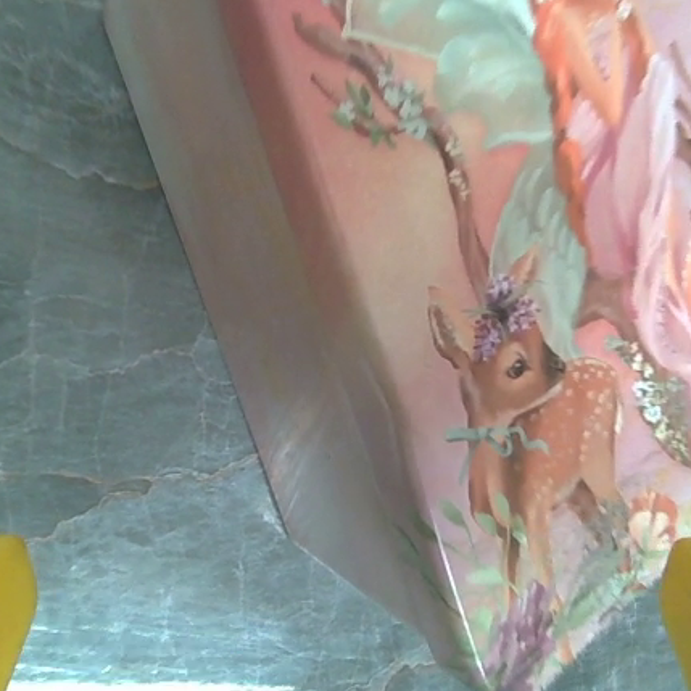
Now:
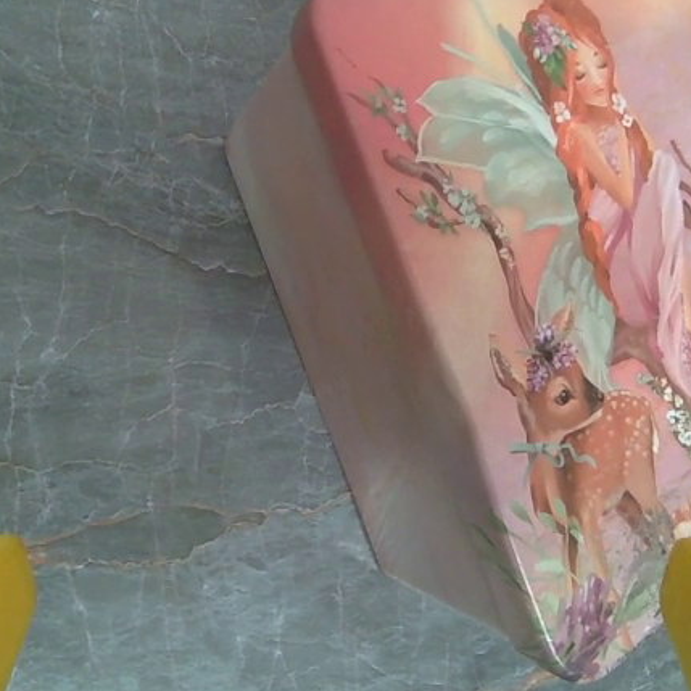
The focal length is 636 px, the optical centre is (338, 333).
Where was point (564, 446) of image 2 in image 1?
[513, 431]
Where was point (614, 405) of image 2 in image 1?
[576, 376]
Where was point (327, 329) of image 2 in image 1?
[227, 263]
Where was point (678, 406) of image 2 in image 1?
[647, 377]
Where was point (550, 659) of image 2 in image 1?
[477, 683]
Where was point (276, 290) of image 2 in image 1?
[169, 208]
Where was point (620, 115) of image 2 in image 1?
[616, 1]
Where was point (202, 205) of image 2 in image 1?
[70, 90]
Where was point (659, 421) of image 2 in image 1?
[625, 394]
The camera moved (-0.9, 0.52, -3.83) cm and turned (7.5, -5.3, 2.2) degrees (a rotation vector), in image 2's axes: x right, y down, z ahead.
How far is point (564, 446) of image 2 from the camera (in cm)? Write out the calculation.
Match in image 1: (513, 431)
Lens distortion: small
With the camera's turn undone = (513, 431) rotated by (-7.5, 5.3, -2.2) degrees = (590, 515)
Disparity in y = 515 − 446 = 69 px
Pixels from centre = 515 − 333 = 182 px
Depth = (focal length × move down − pixels from centre × move ahead) / disparity = (636 × 0.52 − 182 × (-3.83)) / 69 = (330.72 − (-697.06)) / 69 = 1027.78 / 69 = 14.9 cm
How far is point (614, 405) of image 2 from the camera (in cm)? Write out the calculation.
Match in image 1: (576, 376)
Lens distortion: small
With the camera's turn undone = (576, 376) rotated by (-7.5, 5.3, -2.2) degrees = (654, 453)
Disparity in y = 453 − 405 = 48 px
Pixels from centre = 453 − 333 = 120 px
Depth = (focal length × move down − pixels from centre × move ahead) / disparity = (636 × 0.52 − 120 × (-3.83)) / 48 = (330.72 − (-459.6)) / 48 = 790.32 / 48 = 16.5 cm
